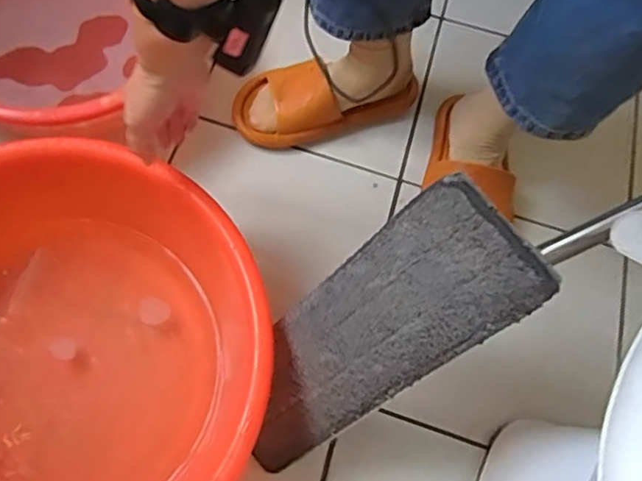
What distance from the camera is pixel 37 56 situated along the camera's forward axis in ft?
2.403

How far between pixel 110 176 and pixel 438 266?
1.169 ft

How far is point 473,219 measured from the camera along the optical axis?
0.477m

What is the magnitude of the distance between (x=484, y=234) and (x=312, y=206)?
1.230ft

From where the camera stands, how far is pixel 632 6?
528mm

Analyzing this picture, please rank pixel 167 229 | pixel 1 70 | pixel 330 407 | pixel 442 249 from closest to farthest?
pixel 442 249 < pixel 330 407 < pixel 167 229 < pixel 1 70

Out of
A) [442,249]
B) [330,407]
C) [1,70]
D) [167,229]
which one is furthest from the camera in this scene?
[1,70]

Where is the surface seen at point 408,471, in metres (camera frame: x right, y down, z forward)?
(0.091, 0.254, 0.685)

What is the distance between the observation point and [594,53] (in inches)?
22.68

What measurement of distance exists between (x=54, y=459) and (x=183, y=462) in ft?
0.478

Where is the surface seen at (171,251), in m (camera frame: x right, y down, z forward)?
(-0.175, 0.013, 0.669)

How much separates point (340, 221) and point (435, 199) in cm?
34.0

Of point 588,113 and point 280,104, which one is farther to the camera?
point 280,104

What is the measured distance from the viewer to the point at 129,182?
62.0 centimetres

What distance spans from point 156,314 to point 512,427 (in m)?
0.414

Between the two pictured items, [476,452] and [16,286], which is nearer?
[16,286]

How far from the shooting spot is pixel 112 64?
74.0cm

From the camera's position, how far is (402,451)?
0.687 meters

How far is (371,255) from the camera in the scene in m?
0.525

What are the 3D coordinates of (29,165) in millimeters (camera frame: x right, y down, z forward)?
(-317, -82, 599)

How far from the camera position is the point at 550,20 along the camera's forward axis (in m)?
0.604

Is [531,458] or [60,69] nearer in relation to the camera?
[531,458]

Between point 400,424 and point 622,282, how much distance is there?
35.7 cm
